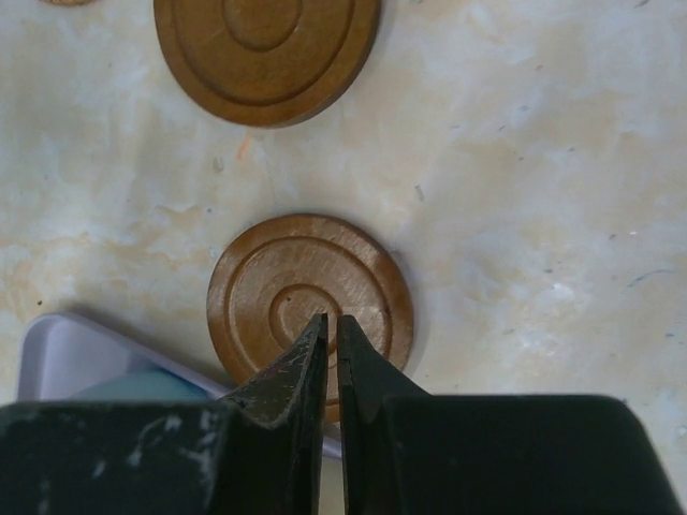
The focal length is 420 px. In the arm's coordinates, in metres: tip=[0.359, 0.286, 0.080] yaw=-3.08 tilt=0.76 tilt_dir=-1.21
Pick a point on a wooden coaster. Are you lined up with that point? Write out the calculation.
Wooden coaster: at (309, 281)
Where the gripper would land if lowered straight down: (364, 287)
Offset right in the picture ≈ -0.028 m
Offset up in the picture ≈ 0.001 m
Picture right, in the arm's axes = (cos(yaw), sin(yaw)) = (cos(-3.08), sin(-3.08)) = (-0.998, -0.062)
Picture up, in the arm's axes = (-sin(yaw), cos(yaw)) = (0.062, -0.998)
Move = offset right * picture right + offset up * picture up = -0.028 * (-0.998, -0.062) + 0.001 * (0.062, -0.998) = (0.028, 0.001) m
New position = tip + move = (0.359, 0.286) + (0.028, 0.001) = (0.387, 0.287) m
Length of the move = sqrt(0.028^2 + 0.001^2) = 0.028 m
Lined up (within 0.02 m)? 0.028 >= 0.02, so no
